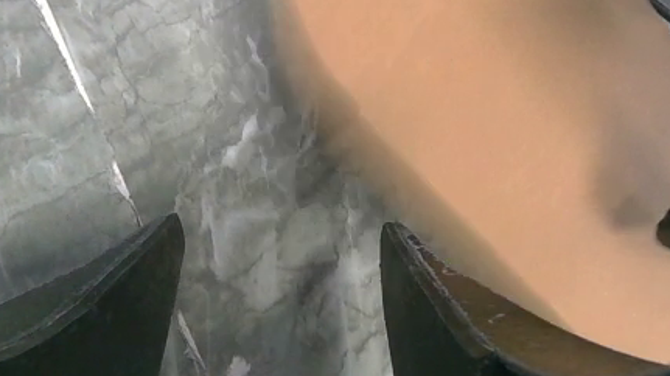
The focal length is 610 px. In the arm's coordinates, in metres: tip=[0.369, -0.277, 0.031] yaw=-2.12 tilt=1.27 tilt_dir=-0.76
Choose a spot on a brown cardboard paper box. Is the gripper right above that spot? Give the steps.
Brown cardboard paper box: at (482, 58)
Going straight down, the gripper lands at: (239, 245)
Offset right in the image ≈ 0.036 m
Offset up in the image ≈ 0.043 m
Image right, in the arm's axes = (cos(yaw), sin(yaw)) = (cos(-2.12), sin(-2.12)) = (-0.522, -0.853)
Image up, in the arm's axes = (-sin(yaw), cos(yaw)) = (0.853, -0.522)
Move = offset right * image right + offset up * image up = 0.036 * (-0.522, -0.853) + 0.043 * (0.853, -0.522) = (0.018, -0.053) m
Goal = tip + move = (0.369, -0.277) + (0.018, -0.053) = (0.387, -0.330) m
Distance to move = sqrt(0.018^2 + (-0.053)^2) = 0.056 m
Lined up (within 0.02 m)? 0.056 >= 0.02, so no
